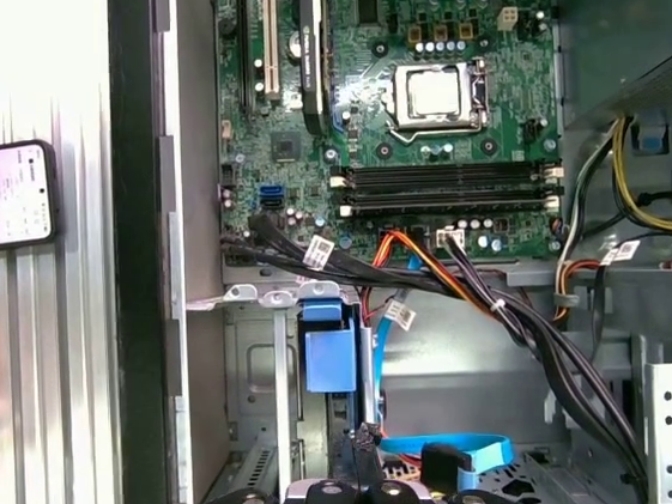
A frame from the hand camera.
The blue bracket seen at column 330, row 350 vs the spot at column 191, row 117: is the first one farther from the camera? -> no
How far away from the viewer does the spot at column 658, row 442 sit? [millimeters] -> I'd estimate 192 mm.
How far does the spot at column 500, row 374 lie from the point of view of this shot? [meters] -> Depth: 0.354 m.
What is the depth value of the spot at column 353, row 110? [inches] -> Estimated at 13.7 in.
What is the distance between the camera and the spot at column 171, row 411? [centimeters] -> Its depth is about 18.9 cm.
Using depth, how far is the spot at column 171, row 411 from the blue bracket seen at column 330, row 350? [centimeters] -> Roughly 7.0 cm in a straight line.
